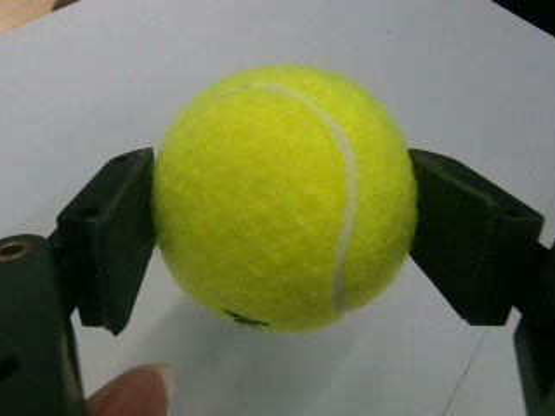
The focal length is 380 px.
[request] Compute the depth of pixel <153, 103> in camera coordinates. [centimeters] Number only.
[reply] 20.6
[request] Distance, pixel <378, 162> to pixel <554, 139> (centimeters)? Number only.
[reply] 23.6
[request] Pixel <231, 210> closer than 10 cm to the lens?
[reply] Yes
